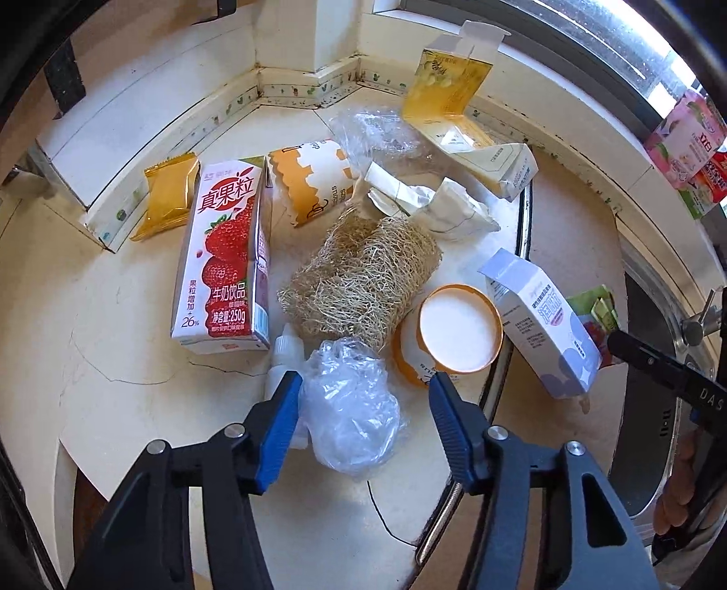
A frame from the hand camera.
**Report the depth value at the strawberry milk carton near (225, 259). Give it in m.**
0.147 metres from the camera.

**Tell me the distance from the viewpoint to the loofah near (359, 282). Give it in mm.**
Looks like 143 millimetres.

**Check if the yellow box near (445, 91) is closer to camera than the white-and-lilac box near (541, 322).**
nope

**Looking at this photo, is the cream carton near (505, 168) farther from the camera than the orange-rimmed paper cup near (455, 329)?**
yep

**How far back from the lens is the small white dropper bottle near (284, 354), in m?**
Looks like 0.151 metres.

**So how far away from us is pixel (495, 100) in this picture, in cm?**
About 26.0 centimetres.

